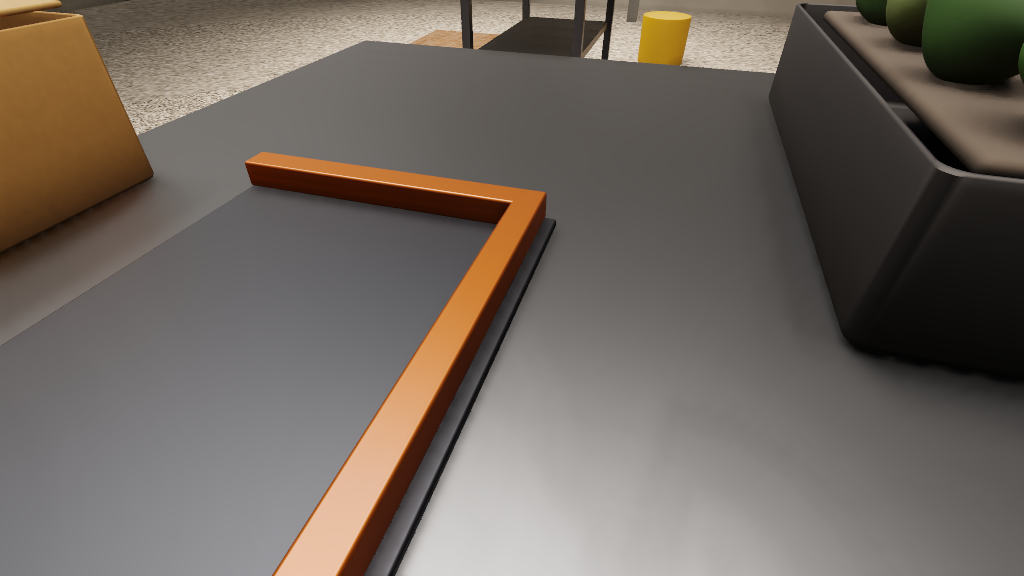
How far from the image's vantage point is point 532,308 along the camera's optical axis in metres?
0.291

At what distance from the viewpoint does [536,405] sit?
0.235m

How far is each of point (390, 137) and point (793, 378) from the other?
0.403 meters

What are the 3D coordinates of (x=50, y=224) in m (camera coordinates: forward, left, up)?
(0.354, 0.321, 0.044)

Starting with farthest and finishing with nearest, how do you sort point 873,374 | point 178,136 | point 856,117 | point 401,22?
point 401,22 > point 178,136 > point 856,117 > point 873,374

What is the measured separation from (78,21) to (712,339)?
0.460 metres

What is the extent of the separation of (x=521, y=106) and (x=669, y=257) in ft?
1.032

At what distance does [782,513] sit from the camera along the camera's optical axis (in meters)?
0.195

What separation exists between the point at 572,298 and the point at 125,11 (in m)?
7.529

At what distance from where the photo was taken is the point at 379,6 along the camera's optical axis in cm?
600.7

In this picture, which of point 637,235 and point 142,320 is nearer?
point 142,320

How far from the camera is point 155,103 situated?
317.5 cm

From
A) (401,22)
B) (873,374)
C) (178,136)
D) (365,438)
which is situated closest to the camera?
(365,438)

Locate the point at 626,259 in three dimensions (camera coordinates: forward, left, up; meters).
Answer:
(0.331, -0.074, 0.019)

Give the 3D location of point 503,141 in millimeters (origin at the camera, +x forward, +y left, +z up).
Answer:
(489, 8, 141)

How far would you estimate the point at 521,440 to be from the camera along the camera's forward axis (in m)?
0.220

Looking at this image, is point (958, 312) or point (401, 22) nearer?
point (958, 312)

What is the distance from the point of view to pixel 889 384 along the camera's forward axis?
247mm

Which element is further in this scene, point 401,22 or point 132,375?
point 401,22

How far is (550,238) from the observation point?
1.151 feet

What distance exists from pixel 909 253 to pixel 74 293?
0.441 m

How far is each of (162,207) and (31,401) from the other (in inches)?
7.71

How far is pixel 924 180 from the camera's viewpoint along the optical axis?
0.216 m
